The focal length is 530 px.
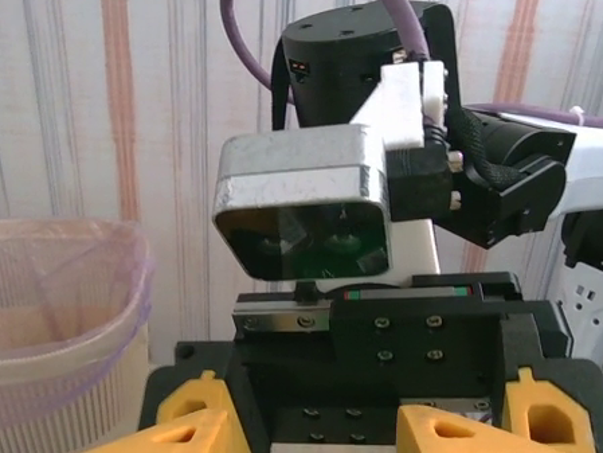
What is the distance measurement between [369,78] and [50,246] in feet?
1.59

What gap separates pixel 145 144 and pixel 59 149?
13.1 centimetres

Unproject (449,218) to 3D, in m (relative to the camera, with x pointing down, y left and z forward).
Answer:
(-0.004, -0.074, 0.261)

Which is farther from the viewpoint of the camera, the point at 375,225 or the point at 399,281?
the point at 399,281

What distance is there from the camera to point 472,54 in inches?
26.73

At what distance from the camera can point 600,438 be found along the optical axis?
114mm

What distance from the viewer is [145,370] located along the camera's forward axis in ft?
1.60

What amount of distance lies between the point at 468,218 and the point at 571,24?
541mm

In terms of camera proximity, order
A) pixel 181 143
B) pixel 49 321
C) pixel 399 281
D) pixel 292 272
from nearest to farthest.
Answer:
pixel 292 272, pixel 399 281, pixel 49 321, pixel 181 143

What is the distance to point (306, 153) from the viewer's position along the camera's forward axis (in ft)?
0.41

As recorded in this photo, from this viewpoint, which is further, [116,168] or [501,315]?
[116,168]

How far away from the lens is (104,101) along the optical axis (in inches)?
29.04

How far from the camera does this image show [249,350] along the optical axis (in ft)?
0.60

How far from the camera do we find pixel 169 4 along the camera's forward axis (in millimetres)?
684

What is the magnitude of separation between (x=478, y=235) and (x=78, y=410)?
0.33 meters

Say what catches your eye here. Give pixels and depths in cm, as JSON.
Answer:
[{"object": "bin", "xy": [4, 321], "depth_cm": 58.7}]

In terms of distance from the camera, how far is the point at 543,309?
0.15m

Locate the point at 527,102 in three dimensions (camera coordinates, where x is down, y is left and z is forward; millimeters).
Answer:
(-164, -301, 696)
